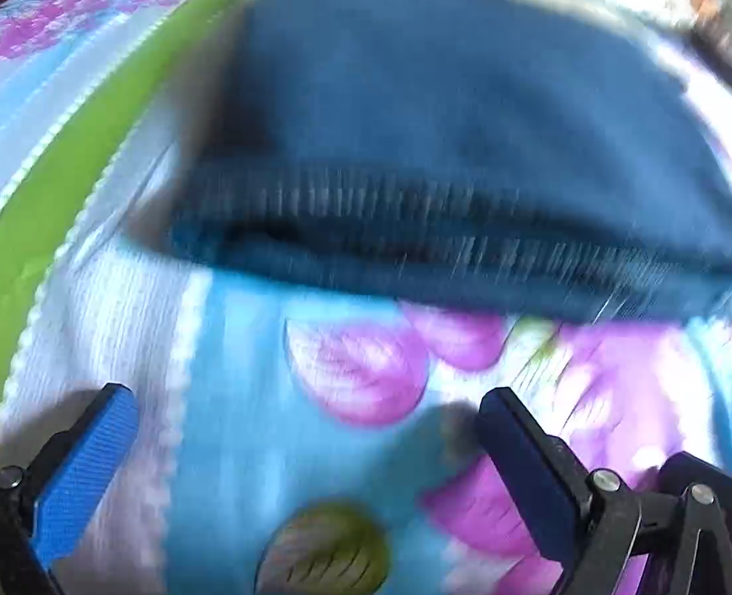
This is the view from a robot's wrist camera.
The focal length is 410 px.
(1) What's the depth to the spot at pixel (x=84, y=26), in millimeters?
Solution: Roughly 191mm
(2) Give me the depth of the spot at pixel (x=251, y=348). Use millimeters.
Solution: Roughly 106mm
(3) What's the distance from my viewpoint to the spot at pixel (x=603, y=174), in millimeters?
Solution: Roughly 129mm
(4) Depth-wise, the spot at pixel (x=292, y=188) or the spot at pixel (x=133, y=27): which comes first?
Solution: The spot at pixel (x=292, y=188)
(5) In this picture, how far from the camera is the spot at pixel (x=338, y=199), in millimeters?
Solution: Roughly 108mm
